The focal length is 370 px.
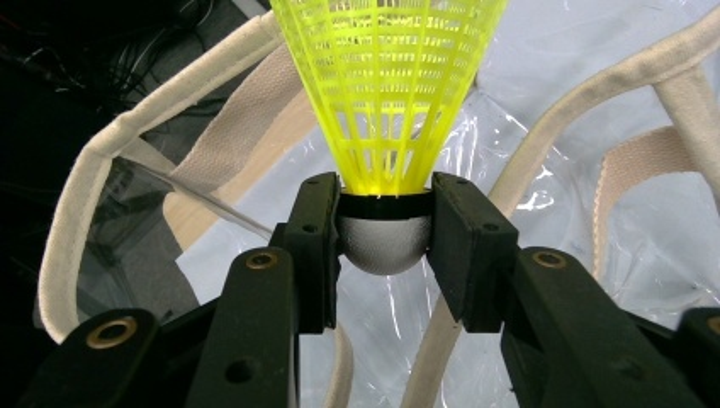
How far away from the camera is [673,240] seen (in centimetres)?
23.8

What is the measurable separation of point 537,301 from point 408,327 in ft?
0.745

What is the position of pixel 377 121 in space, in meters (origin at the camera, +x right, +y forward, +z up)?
(0.004, 0.074, 0.017)

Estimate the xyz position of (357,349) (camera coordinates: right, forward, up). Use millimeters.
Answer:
(-2, 284, -112)

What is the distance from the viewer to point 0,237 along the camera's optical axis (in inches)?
41.97

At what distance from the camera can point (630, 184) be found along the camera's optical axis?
0.142m

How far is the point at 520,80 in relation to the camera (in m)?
0.303

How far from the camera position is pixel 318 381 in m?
0.288

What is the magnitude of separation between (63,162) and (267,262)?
1.504m

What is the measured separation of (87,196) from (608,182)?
18.7cm

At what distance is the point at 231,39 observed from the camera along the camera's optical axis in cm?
12.5

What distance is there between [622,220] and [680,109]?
17.3 cm

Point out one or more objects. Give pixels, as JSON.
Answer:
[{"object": "yellow net skirt", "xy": [386, 84]}]

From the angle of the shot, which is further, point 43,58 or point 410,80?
point 43,58

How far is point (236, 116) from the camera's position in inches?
6.88

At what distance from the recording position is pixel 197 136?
1319 mm

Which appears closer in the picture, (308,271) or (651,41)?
(308,271)

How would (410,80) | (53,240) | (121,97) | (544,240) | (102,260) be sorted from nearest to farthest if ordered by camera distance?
1. (410,80)
2. (53,240)
3. (544,240)
4. (102,260)
5. (121,97)
